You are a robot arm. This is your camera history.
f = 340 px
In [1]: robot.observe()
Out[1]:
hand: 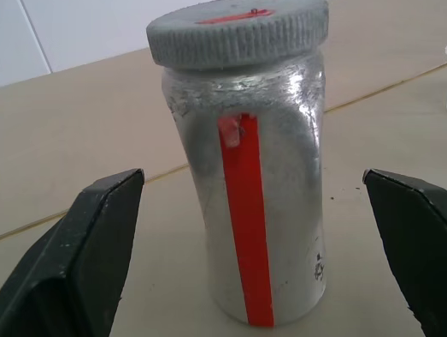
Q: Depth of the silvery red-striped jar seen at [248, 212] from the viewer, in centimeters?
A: around 9.9 cm
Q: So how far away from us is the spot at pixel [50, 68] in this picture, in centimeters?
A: around 51.9 cm
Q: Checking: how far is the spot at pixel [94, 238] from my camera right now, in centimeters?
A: around 6.6 cm
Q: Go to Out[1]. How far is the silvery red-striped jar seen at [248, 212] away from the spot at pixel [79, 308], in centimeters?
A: around 5.2 cm
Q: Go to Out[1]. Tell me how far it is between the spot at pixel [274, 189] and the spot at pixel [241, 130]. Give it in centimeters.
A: around 2.2 cm
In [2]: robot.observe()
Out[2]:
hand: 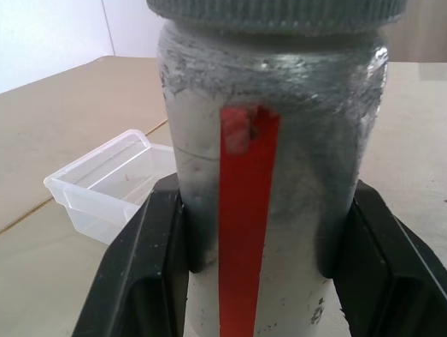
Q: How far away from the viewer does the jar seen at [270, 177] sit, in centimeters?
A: around 6.1 cm
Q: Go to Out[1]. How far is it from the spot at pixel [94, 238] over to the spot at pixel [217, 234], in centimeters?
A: around 5.2 cm
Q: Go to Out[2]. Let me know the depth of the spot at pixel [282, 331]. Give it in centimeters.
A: around 8.6 cm
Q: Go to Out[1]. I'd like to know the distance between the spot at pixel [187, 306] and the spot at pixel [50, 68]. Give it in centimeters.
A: around 50.7 cm
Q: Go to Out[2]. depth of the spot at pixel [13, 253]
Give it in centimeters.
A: around 22.3 cm
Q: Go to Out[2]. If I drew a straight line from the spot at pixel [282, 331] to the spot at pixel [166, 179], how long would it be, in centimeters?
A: around 4.8 cm
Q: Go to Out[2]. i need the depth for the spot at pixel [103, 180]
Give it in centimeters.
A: around 25.1 cm
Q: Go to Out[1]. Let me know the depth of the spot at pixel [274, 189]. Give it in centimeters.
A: around 9.6 cm
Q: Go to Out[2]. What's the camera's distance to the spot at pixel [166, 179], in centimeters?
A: around 8.4 cm
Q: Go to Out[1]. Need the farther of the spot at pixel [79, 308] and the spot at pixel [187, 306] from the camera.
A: the spot at pixel [187, 306]
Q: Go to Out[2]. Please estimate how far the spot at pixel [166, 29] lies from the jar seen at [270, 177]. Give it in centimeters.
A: around 3.3 cm
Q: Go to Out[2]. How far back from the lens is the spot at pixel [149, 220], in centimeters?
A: around 7.1 cm
